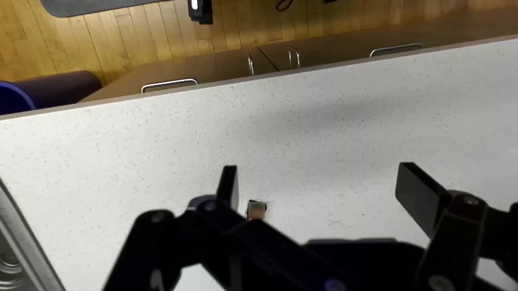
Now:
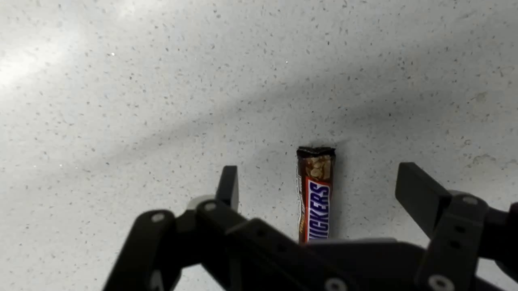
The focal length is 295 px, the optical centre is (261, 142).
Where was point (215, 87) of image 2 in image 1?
[216, 164]
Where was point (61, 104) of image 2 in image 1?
[134, 154]
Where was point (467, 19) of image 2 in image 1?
[341, 162]
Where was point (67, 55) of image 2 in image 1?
[146, 134]
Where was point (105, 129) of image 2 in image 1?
[153, 170]
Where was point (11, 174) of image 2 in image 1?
[92, 181]
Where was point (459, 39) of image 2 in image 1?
[336, 169]
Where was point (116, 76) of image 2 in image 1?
[168, 148]
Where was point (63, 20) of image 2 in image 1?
[150, 119]
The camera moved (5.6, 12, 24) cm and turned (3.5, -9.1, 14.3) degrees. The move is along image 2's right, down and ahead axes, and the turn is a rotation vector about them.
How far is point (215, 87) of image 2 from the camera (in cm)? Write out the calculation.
Match in image 1: (216, 164)
Lens distortion: small
With the camera's turn undone = (216, 164) rotated by (-3.5, 9.1, -14.3) degrees = (272, 186)
Disparity in y = 186 - 87 = 99 px
Pixels from centre = 186 - 142 = 44 px
Depth = (focal length * move down - pixels from centre * move ahead) / disparity = (295 * 12 - 44 * 24) / 99 = (3540 - 1056) / 99 = 2484 / 99 = 25.1 cm
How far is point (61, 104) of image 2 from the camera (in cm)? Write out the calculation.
Match in image 1: (134, 154)
Lens distortion: small
With the camera's turn undone = (134, 154) rotated by (-3.5, 9.1, -14.3) degrees = (194, 195)
Disparity in x = 194 - 61 = 133 px
Pixels from centre = 194 - 261 = -67 px
Depth = (focal length * move right - pixels from centre * move ahead) / disparity = (295 * 5.6 - (-67) * 24) / 133 = (1652 - (-1608)) / 133 = 3260 / 133 = 24.5 cm
